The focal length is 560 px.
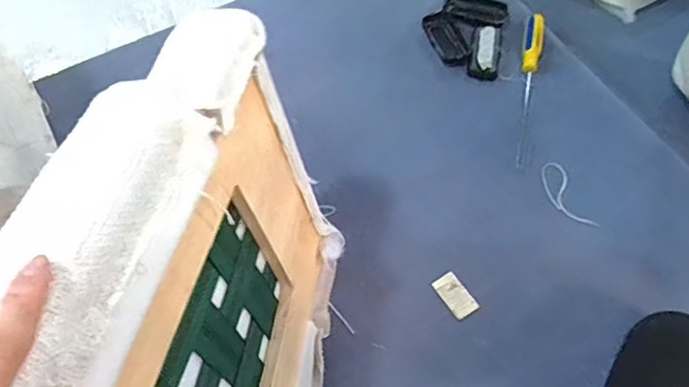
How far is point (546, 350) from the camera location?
0.723 metres

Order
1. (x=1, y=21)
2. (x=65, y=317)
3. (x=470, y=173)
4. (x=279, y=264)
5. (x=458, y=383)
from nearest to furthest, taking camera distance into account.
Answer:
(x=65, y=317) < (x=279, y=264) < (x=458, y=383) < (x=470, y=173) < (x=1, y=21)

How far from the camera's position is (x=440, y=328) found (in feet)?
2.476

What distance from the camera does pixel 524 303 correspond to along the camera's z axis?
74.8cm

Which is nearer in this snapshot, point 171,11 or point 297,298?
point 297,298

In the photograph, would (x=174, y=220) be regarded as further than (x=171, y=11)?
No

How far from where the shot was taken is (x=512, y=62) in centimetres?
95.7

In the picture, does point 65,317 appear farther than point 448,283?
No

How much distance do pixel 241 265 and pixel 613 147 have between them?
0.615 metres

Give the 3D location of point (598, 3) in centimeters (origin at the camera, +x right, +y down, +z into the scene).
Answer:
(47.0, -35.0, 103.9)

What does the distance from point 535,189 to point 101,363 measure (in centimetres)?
70.1

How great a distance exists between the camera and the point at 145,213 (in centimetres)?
34.4

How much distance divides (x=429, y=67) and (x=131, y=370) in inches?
29.14

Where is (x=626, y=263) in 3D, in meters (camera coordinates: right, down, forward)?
(0.394, 0.098, 0.786)

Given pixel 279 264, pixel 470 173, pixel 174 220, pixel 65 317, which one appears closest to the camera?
pixel 65 317

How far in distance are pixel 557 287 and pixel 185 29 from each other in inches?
22.81

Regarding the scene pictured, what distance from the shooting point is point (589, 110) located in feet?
2.961

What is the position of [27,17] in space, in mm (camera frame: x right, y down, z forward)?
(-720, -400, 1279)

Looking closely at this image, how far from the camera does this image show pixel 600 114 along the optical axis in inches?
35.43

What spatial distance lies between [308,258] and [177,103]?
1.201 ft

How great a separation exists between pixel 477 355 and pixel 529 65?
500 millimetres

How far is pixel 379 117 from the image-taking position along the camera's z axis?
37.30 inches

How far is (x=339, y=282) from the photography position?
2.598 feet
